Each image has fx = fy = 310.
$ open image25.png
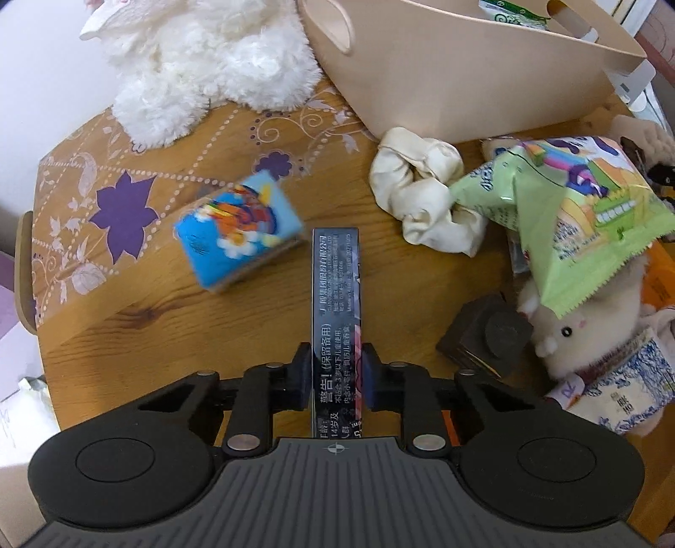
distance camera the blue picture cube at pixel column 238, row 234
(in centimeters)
16.4cm
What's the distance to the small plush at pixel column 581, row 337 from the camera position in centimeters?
12.1cm
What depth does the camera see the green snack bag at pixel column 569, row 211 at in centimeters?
9.8cm
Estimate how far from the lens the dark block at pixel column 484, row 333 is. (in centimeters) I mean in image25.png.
13.1cm
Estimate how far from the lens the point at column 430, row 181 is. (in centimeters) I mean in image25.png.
15.6cm
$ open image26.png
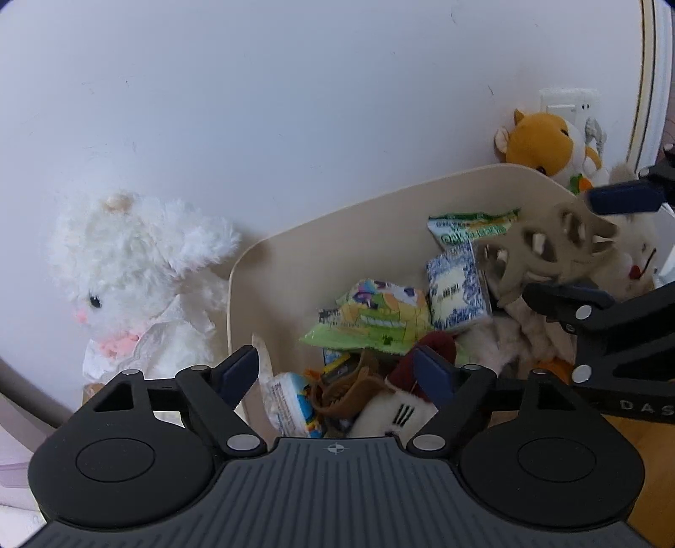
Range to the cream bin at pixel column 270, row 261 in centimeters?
25.8cm
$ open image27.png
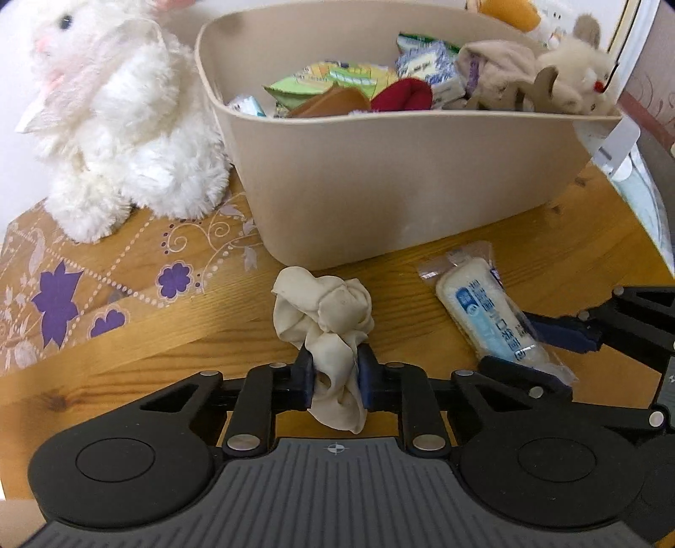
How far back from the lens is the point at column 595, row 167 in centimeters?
29.4cm
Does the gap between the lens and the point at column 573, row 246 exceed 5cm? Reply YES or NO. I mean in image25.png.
YES
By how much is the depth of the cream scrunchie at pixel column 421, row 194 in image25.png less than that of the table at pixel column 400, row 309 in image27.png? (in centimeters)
3.6cm
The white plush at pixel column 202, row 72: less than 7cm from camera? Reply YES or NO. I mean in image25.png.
NO
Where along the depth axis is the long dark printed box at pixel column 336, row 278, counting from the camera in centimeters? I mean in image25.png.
13.7cm
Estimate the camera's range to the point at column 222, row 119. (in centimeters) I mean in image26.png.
20.7cm
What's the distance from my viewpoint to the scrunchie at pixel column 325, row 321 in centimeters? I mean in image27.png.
12.9cm
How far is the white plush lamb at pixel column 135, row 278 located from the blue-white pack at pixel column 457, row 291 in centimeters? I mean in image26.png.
21.9cm
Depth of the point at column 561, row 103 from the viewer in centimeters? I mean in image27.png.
14.8cm
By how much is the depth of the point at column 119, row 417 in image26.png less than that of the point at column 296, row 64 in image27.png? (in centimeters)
17.5cm
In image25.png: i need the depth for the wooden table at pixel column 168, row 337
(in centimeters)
17.3cm
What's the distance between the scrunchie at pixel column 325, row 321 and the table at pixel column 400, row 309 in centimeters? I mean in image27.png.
7.6cm
